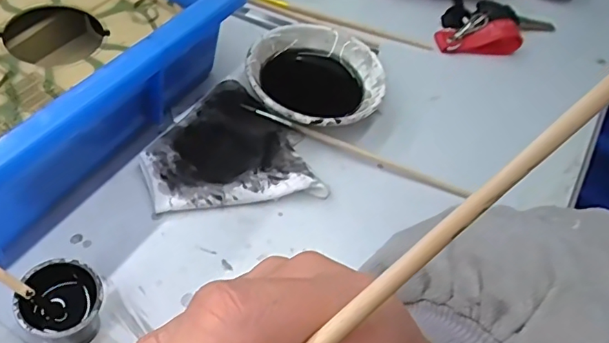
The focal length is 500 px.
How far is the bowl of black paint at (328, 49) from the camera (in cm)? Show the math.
Edge pixels: (247, 76), (385, 76)
Real size ≈ 9.6 cm
Size in the image = 385 - 247 = 138 px
Depth = focal length * real size / size in the image = 500 * 9.6 / 138 = 34.8 cm
